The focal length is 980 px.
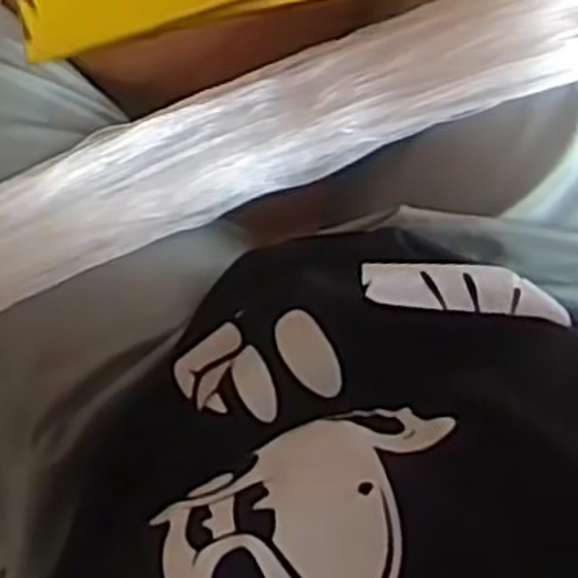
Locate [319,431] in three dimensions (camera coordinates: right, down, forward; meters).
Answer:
(0.012, 0.057, 0.402)

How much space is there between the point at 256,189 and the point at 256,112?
0.146 ft

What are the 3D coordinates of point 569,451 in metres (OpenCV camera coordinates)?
(0.093, 0.054, 0.333)

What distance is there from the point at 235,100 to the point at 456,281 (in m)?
0.169

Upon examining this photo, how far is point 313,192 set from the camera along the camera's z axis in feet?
2.032

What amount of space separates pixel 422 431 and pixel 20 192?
270mm

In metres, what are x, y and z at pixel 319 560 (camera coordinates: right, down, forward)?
(0.010, 0.093, 0.345)

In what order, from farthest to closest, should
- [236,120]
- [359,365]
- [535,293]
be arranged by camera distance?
[236,120] → [535,293] → [359,365]

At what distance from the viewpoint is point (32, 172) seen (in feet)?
1.761

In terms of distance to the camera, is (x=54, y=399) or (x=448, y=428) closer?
(x=448, y=428)

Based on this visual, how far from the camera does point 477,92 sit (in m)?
0.540

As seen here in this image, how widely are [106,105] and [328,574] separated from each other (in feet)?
1.187

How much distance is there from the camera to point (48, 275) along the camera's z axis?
1.718ft

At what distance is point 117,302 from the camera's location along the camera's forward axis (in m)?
0.541

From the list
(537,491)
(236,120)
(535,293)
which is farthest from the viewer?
(236,120)

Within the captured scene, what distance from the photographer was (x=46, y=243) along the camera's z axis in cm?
52.7

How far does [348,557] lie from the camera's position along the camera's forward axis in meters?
0.344

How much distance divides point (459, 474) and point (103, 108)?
1.159 ft

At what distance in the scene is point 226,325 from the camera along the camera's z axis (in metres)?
0.506

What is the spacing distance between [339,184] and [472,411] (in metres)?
0.267

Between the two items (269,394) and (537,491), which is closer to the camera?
(537,491)

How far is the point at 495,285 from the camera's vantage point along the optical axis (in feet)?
1.655

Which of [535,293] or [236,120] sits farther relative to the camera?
[236,120]
